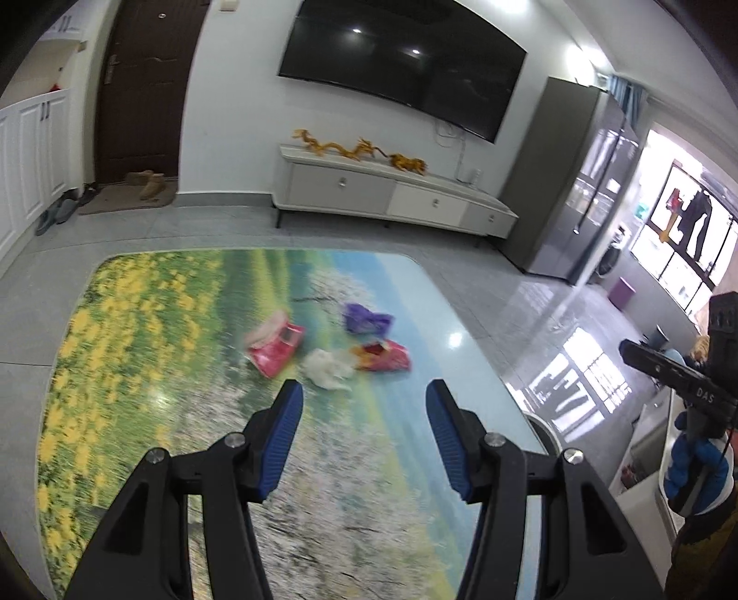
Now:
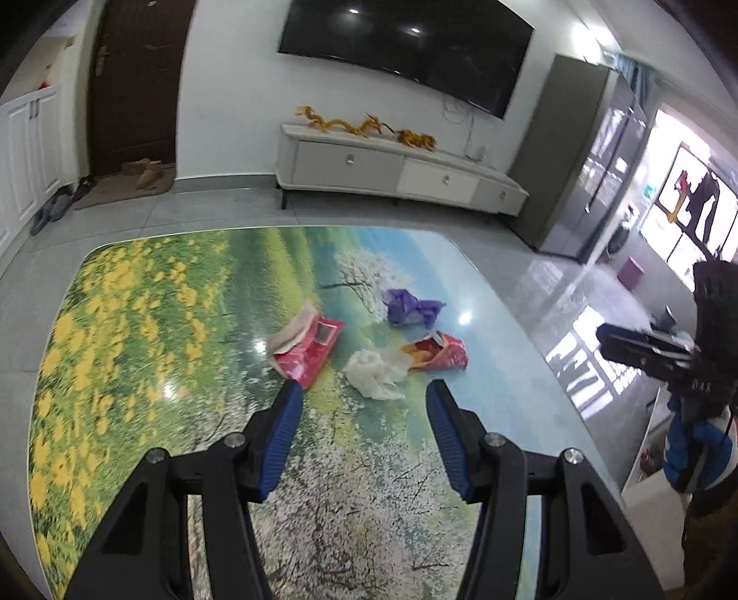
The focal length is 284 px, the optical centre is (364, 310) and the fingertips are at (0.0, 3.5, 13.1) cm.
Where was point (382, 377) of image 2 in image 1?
[332, 372]
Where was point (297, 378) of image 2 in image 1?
[266, 368]
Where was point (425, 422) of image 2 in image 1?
[367, 411]
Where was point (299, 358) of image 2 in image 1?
[269, 353]
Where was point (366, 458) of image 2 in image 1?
[314, 433]
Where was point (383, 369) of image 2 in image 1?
[334, 365]
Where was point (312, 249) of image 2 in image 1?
[290, 269]
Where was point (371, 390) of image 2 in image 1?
[321, 381]
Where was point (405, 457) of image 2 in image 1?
[346, 435]
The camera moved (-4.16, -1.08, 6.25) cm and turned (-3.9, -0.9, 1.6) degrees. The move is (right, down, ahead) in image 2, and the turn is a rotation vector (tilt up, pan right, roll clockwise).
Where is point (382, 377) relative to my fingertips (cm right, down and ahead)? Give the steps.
In image 1: (332, 372)
Lens distortion: small
Corrected for the turn = (332, 372) rotated by (3.9, 0.9, -1.6) degrees = (338, 353)
Disparity in x = 338 - 382 = -44 px
Pixels from centre = 338 - 364 = -26 px
Depth = (focal length * move right - pixels from centre * move ahead) / disparity = (284 * (-4.16) - (-26) * 6.25) / (-44) = (-1181.44 - (-162.5)) / (-44) = -1018.94 / (-44) = 23.2 cm
Right of the camera = (x - centre x) * depth / focal length = (382 - 364) * 23.2 / 284 = 1.5 cm
Down from the camera = (y - centre y) * depth / focal length = (377 - 310) * 23.2 / 284 = 5.5 cm
From the fingertips = (right, down, depth) - fingertips = (1.5, 5.5, 23.2) - (0.0, 3.5, 13.1) = (1.5, 2.0, 10.1) cm
Between the fingers? no
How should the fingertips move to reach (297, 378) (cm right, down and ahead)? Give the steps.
In image 1: (266, 368)
Lens distortion: small
Corrected for the turn = (266, 368) rotated by (3.9, 0.9, -1.6) degrees = (273, 350)
Disparity in y = 350 - 378 = -28 px
Pixels from centre = 350 - 310 = 40 px
Depth = (focal length * move down - pixels from centre * move ahead) / disparity = (284 * (-1.08) - 40 * 6.25) / (-28) = (-306.72 - 250) / (-28) = -556.72 / (-28) = 19.9 cm
Right of the camera: about -4.9 cm
Down from the camera: about 4.9 cm
From the fingertips = (right, down, depth) - fingertips = (-4.9, 4.9, 19.9) - (0.0, 3.5, 13.1) = (-4.9, 1.4, 6.8) cm
Between the fingers? no
